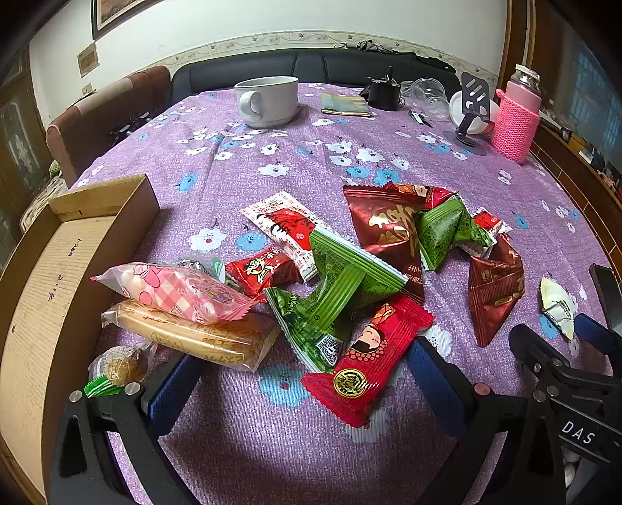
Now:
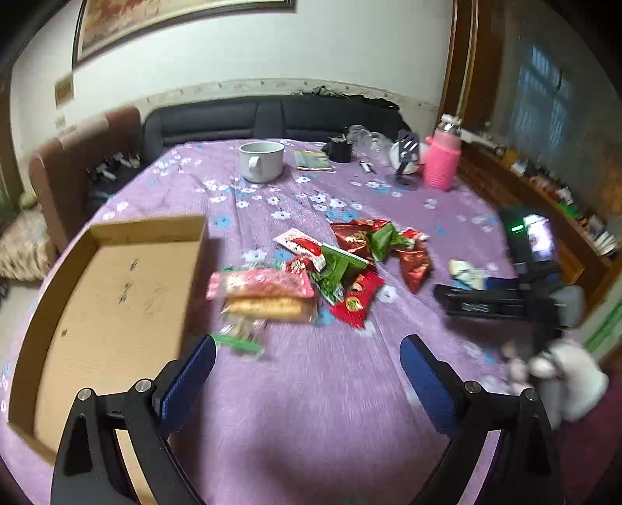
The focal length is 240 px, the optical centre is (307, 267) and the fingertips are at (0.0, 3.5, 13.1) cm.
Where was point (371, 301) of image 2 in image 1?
[396, 367]
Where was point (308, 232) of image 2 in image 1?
[309, 199]
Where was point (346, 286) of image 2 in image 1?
[352, 332]
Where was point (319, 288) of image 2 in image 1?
[286, 328]
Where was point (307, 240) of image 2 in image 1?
[298, 214]
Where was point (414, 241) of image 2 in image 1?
[495, 238]
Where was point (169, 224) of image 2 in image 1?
[108, 192]
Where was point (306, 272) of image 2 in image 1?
[268, 287]
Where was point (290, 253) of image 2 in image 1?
[265, 237]
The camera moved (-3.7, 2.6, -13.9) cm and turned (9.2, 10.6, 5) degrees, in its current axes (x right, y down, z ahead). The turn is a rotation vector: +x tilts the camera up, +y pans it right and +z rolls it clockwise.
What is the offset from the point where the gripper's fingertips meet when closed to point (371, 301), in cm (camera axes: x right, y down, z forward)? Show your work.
Same point in image 1: (396, 367)
Lens distortion: significant, but it mostly cancels in the depth
Without the rotation = (396, 367) rotated by (-9.2, -10.6, -5) degrees = (363, 402)
Shift in y = 402 - 301 = 101 px
Pixels from centre = 402 - 267 = 135 px
Depth = (focal length · move down - pixels from centre · move ahead) / shift = (240 · 2.6 - 135 · (-13.9)) / 101 = (624 - (-1876.5)) / 101 = 2500.5 / 101 = 24.8 cm
Right of the camera ≈ 6.9 cm
Down from the camera ≈ 3.6 cm
From the fingertips = (right, down, depth) - fingertips = (6.9, 3.6, 24.8) - (0.0, 3.5, 13.1) = (6.9, 0.1, 11.7) cm
Would closing now pinch that exact spot? no
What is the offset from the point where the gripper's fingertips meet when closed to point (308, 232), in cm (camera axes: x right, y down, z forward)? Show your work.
Same point in image 1: (309, 199)
Lens distortion: small
Without the rotation = (309, 199) rotated by (-9.2, -10.6, -5) degrees = (261, 240)
Shift in x = 261 - 308 = -47 px
Pixels from centre = 261 - 307 = -46 px
Depth = (focal length · move right - pixels from centre · move ahead) / shift = (240 · (-3.7) - (-46) · (-13.9)) / (-47) = (-888 - 639.4) / (-47) = -1527.4 / (-47) = 32.5 cm
Right of the camera ≈ 0.3 cm
Down from the camera ≈ -4.9 cm
From the fingertips = (right, down, depth) - fingertips = (0.3, -4.9, 32.5) - (0.0, 3.5, 13.1) = (0.3, -8.4, 19.4) cm
Would closing now pinch that exact spot? no
